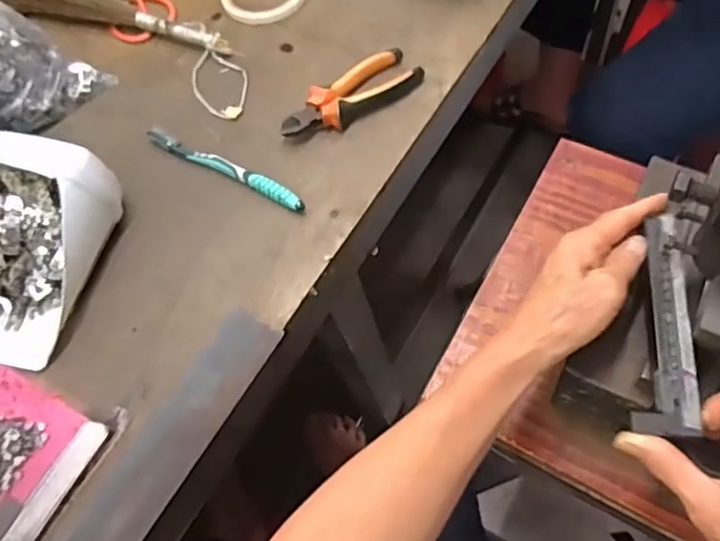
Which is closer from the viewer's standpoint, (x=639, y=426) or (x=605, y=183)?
(x=639, y=426)

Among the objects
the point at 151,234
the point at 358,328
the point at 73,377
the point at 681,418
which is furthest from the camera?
the point at 358,328

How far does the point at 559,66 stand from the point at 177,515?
1.009 m

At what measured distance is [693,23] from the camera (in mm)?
777

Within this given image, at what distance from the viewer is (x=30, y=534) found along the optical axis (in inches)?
17.95

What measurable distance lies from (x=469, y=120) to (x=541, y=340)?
1.082 meters

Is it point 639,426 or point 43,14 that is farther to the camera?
point 43,14

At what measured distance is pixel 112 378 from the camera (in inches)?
19.91

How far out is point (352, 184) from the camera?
0.556 meters

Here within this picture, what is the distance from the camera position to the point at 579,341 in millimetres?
356

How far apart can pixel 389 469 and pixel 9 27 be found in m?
0.553

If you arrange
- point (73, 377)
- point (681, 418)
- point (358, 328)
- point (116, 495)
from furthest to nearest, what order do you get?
point (358, 328) → point (73, 377) → point (116, 495) → point (681, 418)

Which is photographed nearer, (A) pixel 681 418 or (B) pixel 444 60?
(A) pixel 681 418

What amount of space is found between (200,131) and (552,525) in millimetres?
848

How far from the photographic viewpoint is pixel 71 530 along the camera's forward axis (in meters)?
0.459

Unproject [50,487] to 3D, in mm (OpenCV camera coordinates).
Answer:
(-212, 150, 465)

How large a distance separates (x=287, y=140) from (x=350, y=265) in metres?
0.136

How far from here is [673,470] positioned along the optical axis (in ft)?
1.061

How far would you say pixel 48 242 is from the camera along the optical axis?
1.748 feet

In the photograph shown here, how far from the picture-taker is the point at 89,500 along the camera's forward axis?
0.467m

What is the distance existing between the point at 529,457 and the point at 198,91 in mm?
480

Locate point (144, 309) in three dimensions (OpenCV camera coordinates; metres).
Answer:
(-0.176, 0.030, 0.533)

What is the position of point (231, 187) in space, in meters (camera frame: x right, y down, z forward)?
(-0.116, -0.079, 0.571)
